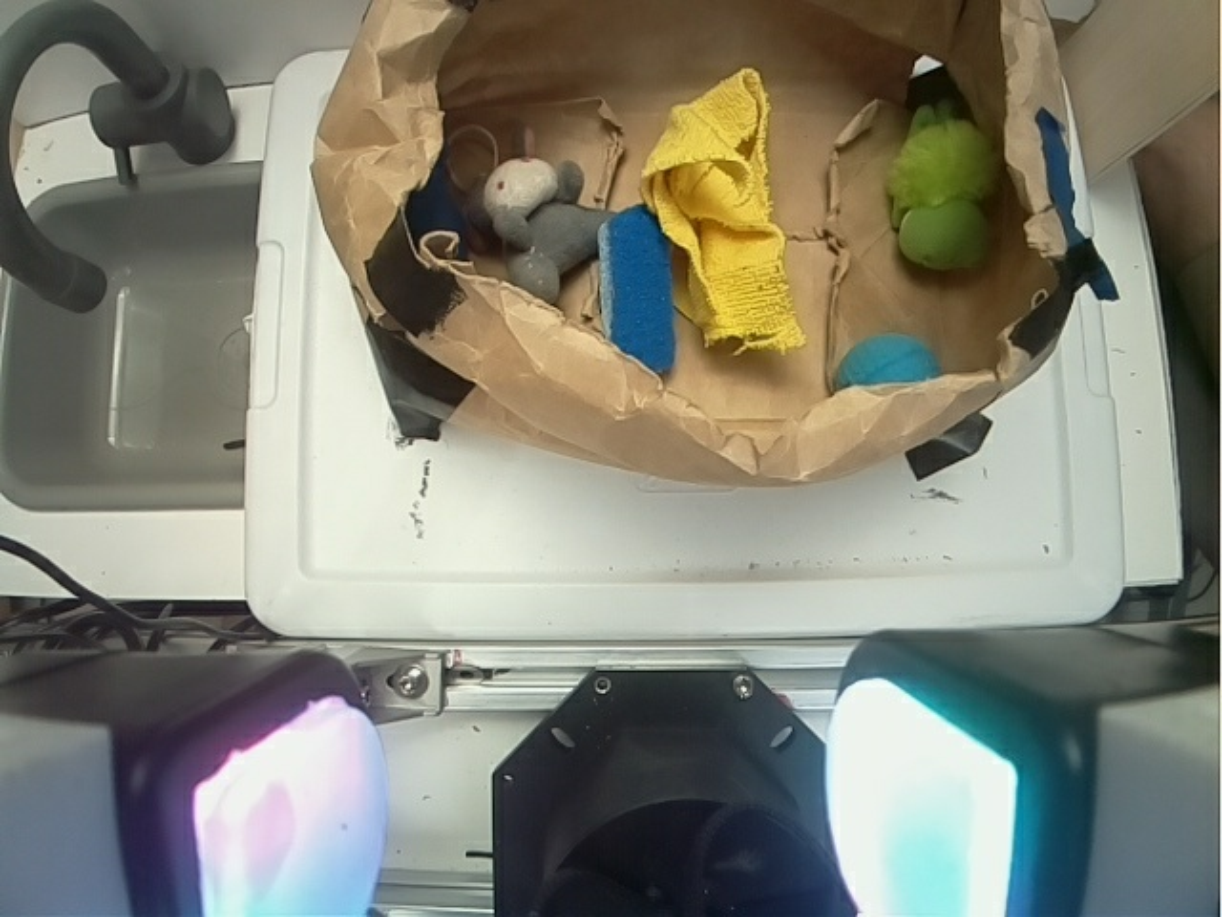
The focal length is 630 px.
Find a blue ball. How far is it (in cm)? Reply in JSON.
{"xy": [886, 363], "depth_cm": 24.3}
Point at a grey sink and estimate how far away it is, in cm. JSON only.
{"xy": [134, 363], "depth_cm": 39.4}
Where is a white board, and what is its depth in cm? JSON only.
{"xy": [690, 545], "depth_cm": 28.8}
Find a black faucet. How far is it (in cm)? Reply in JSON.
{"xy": [115, 96], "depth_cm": 29.6}
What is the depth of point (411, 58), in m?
0.198
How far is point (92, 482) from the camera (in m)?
0.351
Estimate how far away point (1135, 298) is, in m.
0.294
